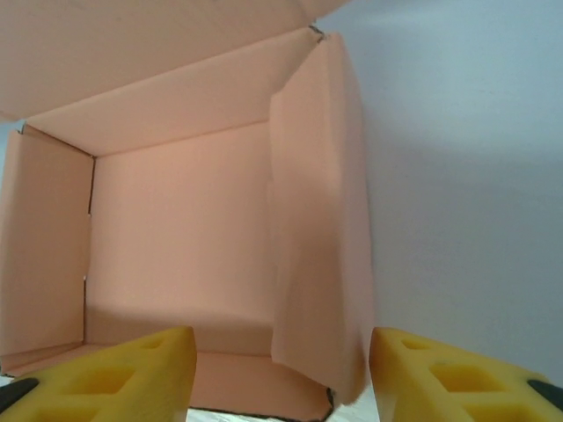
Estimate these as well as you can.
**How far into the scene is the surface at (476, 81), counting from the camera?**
0.119 meters

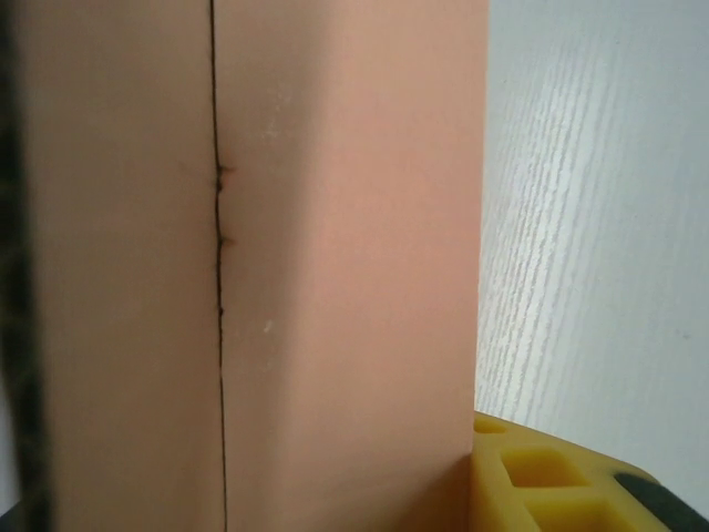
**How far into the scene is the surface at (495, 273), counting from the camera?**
0.176 meters

